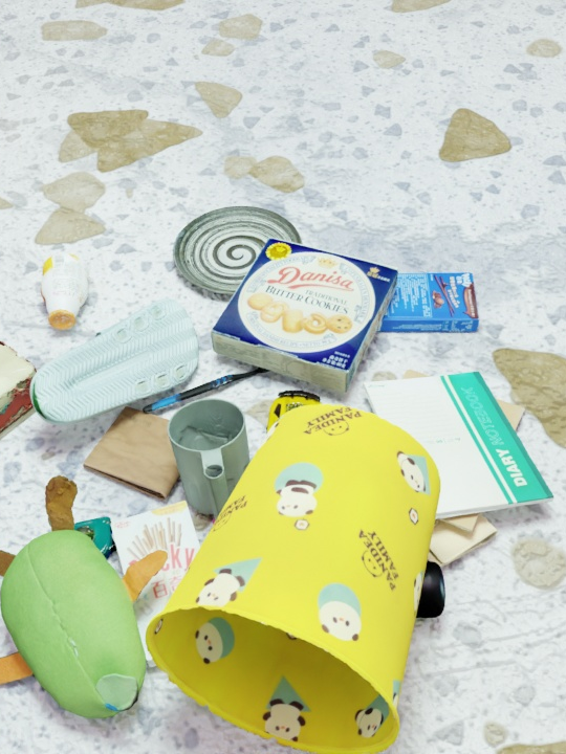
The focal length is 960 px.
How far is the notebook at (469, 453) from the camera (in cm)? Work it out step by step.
Opposite edges: (366, 384), (551, 498)
Actual size ≈ 24.4 cm
Apparent size = √((551 - 366)² + (498 - 384)²) = 217 px
Distance from the camera = focal length · actual size / apparent size = 960 · 24.4 / 217 = 107.9 cm
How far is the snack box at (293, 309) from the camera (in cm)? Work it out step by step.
Opposite edges: (236, 289), (373, 339)
Actual size ≈ 18.2 cm
Apparent size = √((373 - 236)² + (339 - 289)²) = 146 px
Distance from the camera = focal length · actual size / apparent size = 960 · 18.2 / 146 = 119.7 cm
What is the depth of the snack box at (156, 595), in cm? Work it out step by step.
Opposite edges: (112, 521), (144, 637)
Actual size ≈ 12.5 cm
Apparent size = √((144 - 112)² + (637 - 521)²) = 120 px
Distance from the camera = focal length · actual size / apparent size = 960 · 12.5 / 120 = 100.0 cm
